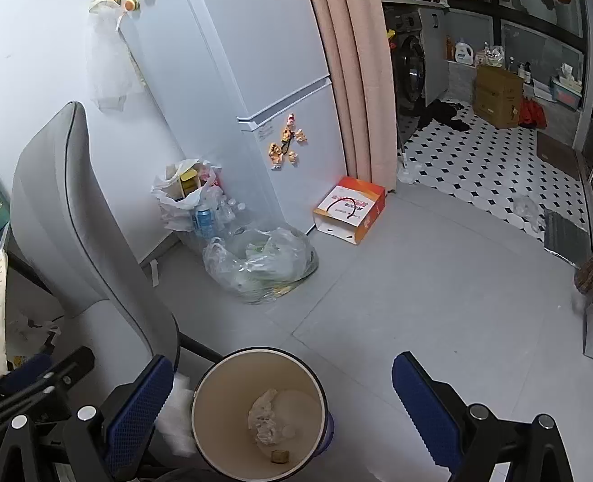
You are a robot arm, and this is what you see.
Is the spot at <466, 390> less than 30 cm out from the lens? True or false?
False
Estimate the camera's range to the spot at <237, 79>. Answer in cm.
From the lens, the spot at <237, 79> is about 64.9 cm away.
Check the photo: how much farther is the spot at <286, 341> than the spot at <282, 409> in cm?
The additional distance from the camera to the spot at <286, 341>, beyond the spot at <282, 409>, is 33.0 cm.
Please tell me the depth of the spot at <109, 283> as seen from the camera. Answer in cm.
The spot at <109, 283> has a depth from the camera of 35.2 cm.
